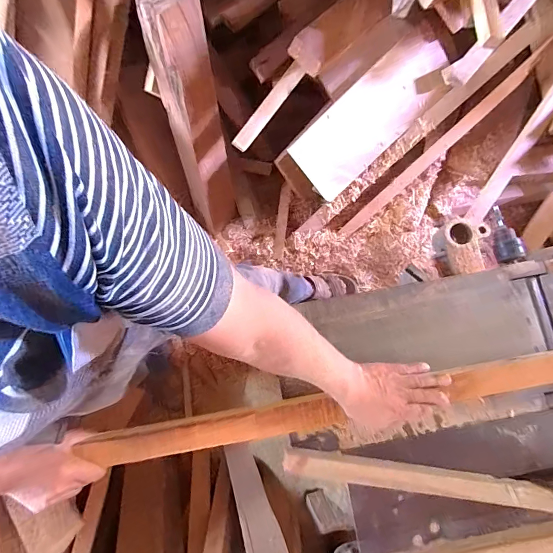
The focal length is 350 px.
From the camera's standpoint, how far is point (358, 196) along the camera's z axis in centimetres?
118.6

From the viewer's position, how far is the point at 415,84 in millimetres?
1096

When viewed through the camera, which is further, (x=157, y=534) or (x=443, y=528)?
(x=157, y=534)

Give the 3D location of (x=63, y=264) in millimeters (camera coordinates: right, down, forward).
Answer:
(-96, -5, 158)

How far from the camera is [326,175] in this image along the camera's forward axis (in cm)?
109.3

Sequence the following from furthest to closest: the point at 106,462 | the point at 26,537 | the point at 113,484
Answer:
the point at 113,484
the point at 26,537
the point at 106,462

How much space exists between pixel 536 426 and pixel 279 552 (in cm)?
53.4

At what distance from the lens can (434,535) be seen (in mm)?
561

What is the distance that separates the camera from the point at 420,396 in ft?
1.749

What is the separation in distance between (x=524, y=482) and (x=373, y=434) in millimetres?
255

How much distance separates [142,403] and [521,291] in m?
1.177

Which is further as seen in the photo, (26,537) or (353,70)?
(353,70)

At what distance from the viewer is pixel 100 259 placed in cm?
16.7

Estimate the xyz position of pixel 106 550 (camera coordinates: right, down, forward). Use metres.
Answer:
(-0.455, 0.733, 0.912)

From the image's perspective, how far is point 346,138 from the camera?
1.073m

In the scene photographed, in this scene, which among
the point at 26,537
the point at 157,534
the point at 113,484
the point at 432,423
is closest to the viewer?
the point at 432,423

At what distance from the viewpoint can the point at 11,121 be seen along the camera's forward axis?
123 mm

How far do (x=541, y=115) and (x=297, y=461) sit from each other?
119.3cm

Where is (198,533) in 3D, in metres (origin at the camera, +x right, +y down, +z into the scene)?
(-0.186, 0.616, 0.815)

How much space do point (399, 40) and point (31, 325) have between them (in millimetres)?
1238

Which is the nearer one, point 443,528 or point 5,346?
point 5,346

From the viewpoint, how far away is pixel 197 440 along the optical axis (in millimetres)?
537

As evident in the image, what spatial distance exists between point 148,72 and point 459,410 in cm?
115.1
